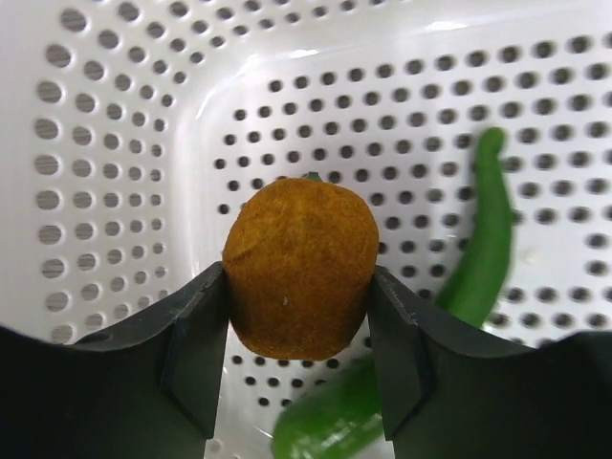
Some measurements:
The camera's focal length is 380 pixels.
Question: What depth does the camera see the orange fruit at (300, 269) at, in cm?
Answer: Close to 11.6 centimeters.

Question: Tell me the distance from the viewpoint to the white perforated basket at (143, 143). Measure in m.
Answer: That's 0.159 meters.

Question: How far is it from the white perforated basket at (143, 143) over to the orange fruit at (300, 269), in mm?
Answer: Straight line: 94 millimeters.

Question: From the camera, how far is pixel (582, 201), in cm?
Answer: About 14.6 centimeters from the camera.

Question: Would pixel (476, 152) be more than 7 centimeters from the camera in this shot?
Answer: Yes.

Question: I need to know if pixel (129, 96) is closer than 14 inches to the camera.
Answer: Yes.

